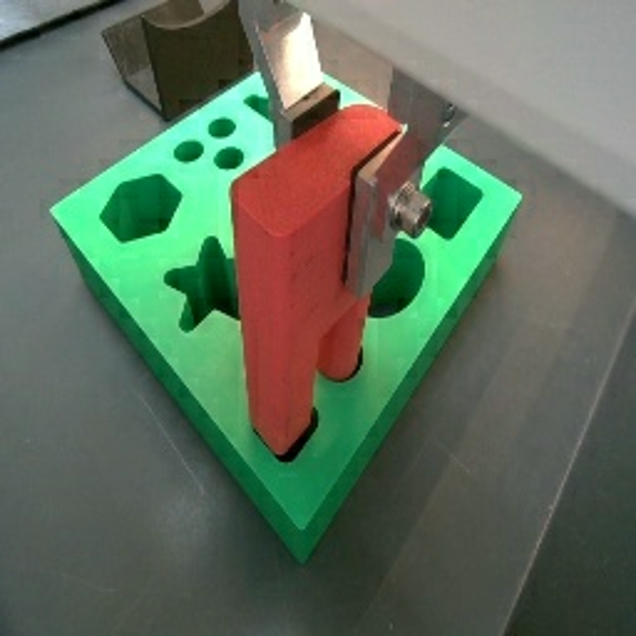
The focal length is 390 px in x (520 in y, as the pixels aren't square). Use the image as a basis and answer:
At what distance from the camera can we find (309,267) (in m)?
0.117

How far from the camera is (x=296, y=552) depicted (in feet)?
0.633

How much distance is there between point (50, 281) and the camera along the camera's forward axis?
29.0cm

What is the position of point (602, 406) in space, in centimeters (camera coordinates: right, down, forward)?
(18.6, 4.1, 24.5)

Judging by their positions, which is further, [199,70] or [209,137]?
[199,70]

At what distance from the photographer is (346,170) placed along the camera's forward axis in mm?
117

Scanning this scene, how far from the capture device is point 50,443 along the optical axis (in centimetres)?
23.1

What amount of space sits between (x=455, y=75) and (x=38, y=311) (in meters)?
0.305

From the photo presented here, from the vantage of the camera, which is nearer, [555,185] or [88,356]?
[88,356]

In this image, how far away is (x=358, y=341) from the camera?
188 millimetres

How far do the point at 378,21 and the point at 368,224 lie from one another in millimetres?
48

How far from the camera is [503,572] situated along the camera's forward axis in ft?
0.665

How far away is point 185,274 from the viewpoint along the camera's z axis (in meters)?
0.236

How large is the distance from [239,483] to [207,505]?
0.070 feet

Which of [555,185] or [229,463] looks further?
[555,185]

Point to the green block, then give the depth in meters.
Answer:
(162, 212), 0.291 meters

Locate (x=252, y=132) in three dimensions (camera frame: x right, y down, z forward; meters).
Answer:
(-0.045, -0.108, 0.298)

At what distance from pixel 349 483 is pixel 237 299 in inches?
4.54
